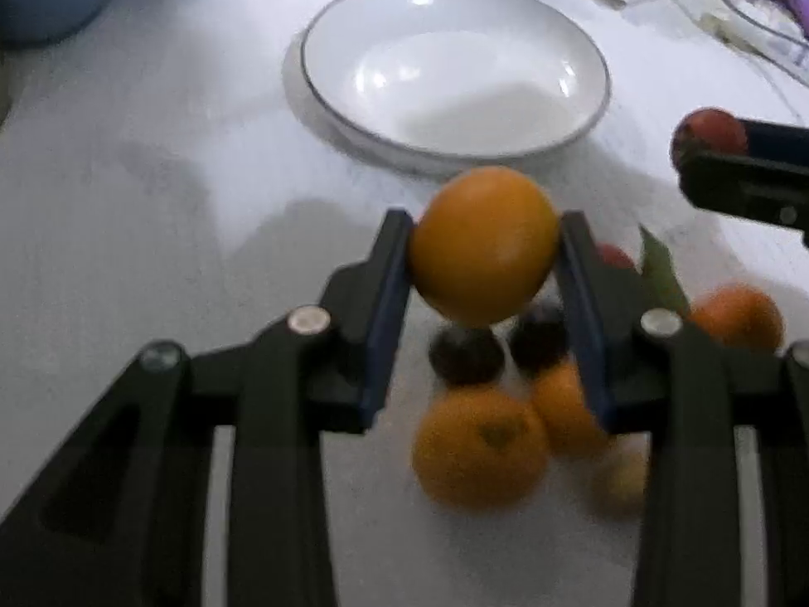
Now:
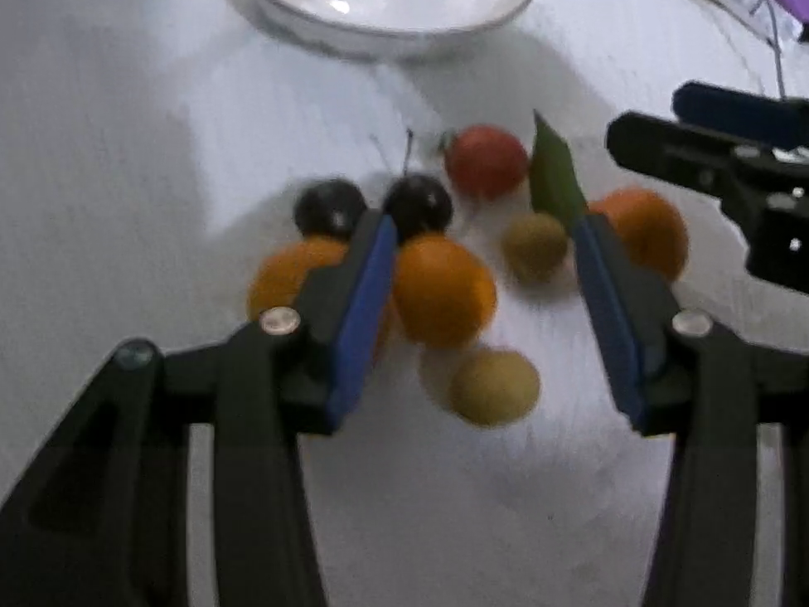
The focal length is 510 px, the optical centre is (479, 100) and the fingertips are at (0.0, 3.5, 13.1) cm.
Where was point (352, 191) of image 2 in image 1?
[489, 336]
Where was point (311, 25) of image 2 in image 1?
[399, 153]
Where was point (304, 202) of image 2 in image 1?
[440, 347]
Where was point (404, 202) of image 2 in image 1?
[536, 338]
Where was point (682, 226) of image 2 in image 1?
[778, 316]
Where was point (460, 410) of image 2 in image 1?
[604, 512]
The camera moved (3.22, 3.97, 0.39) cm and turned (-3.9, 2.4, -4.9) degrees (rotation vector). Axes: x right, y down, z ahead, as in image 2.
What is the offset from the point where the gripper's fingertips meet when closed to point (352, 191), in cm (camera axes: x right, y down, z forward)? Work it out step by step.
Match in image 1: (489, 336)
Lens distortion: too large to triangulate
Depth by eye ≈ 17.2 cm
Right of the camera ≈ -4.4 cm
Down from the camera ≈ 3.2 cm
From the fingertips = (right, down, depth) − fingertips = (-4.4, 3.2, 17.2) − (0.0, 3.5, 13.1) = (-4.4, -0.3, 4.1) cm
Between the fingers? no
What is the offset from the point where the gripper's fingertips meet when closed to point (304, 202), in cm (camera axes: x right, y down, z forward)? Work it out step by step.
Match in image 1: (440, 347)
Lens distortion: too large to triangulate
Depth by eye ≈ 16.3 cm
Right of the camera ≈ -5.9 cm
Down from the camera ≈ 3.5 cm
From the fingertips = (right, down, depth) − fingertips = (-5.9, 3.5, 16.3) − (0.0, 3.5, 13.1) = (-5.9, 0.0, 3.2) cm
Between the fingers? no
